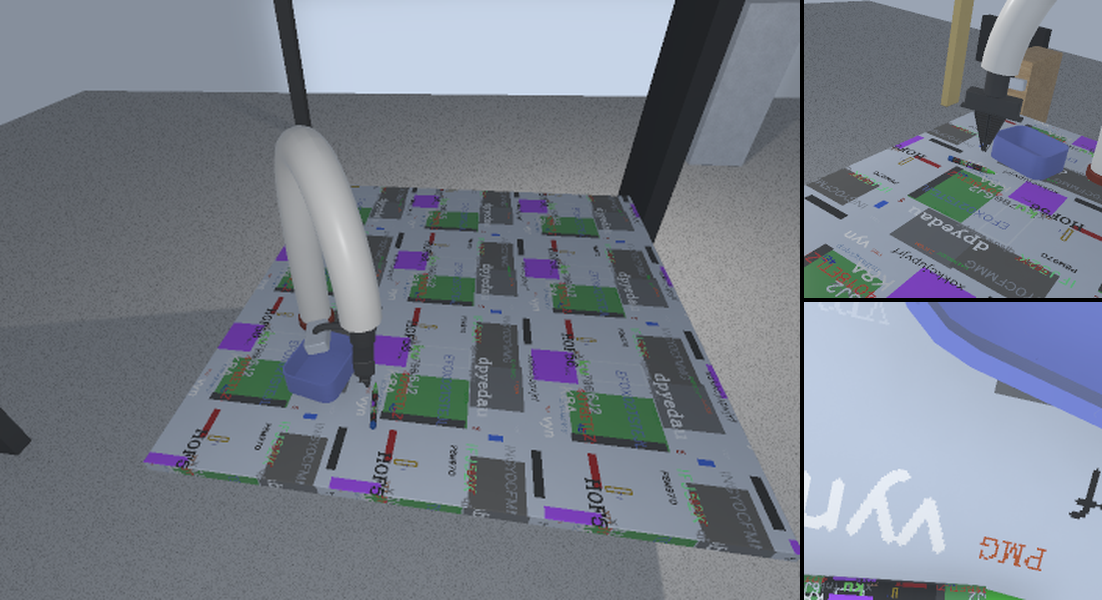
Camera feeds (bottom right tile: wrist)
From the lens, the marker at (843, 599) is about 173 mm away.
From the lens, the point at (869, 349) is about 166 mm away.
From the lens, the point at (983, 466) is about 175 mm away.
From the lens, the point at (1055, 323) is about 161 mm away.
